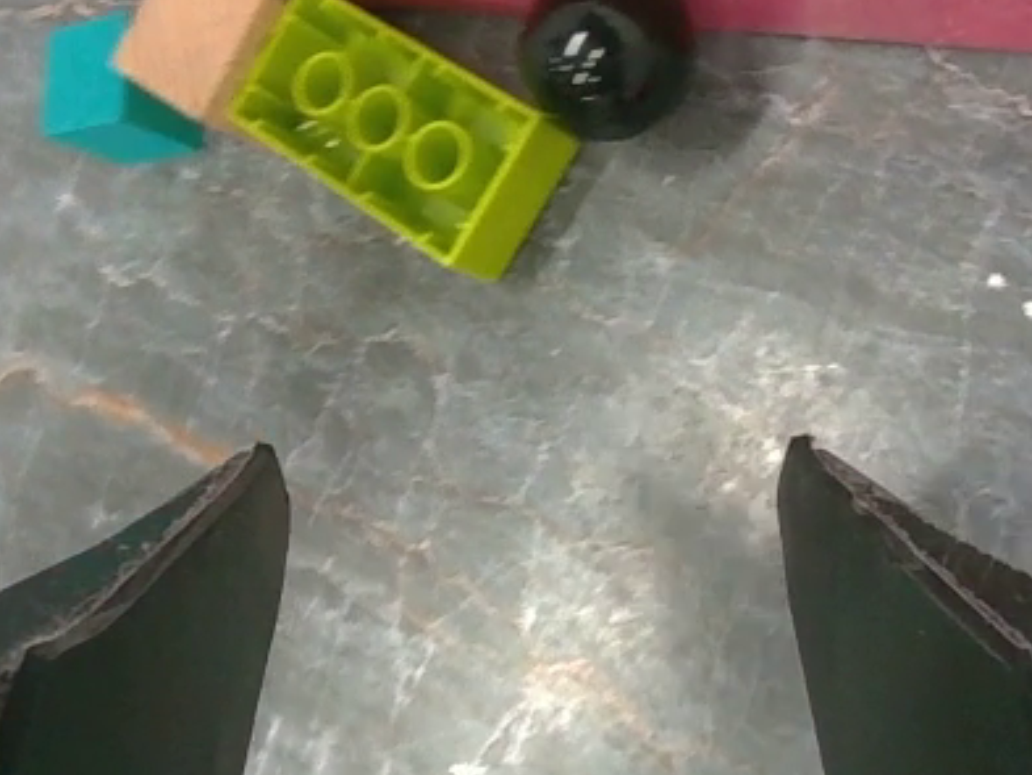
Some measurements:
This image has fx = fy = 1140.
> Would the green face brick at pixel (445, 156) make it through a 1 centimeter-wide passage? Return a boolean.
false
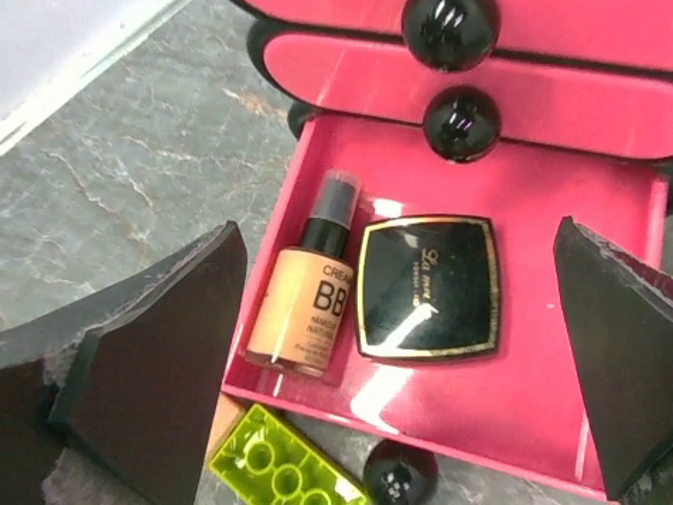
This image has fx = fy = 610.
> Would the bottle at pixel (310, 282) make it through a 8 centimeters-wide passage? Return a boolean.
true
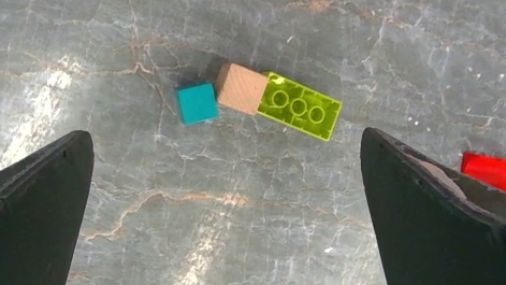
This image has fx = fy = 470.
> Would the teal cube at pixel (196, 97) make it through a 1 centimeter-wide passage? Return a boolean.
false
